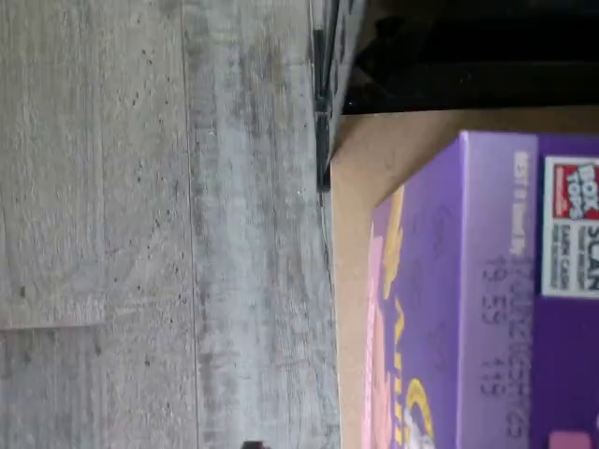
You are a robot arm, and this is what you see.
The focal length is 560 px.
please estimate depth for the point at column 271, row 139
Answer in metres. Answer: Approx. 0.38 m
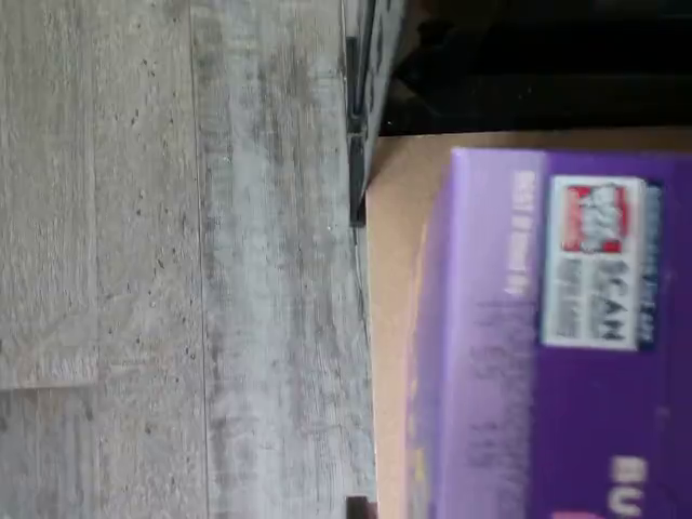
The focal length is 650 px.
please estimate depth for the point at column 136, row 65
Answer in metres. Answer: Approx. 0.37 m
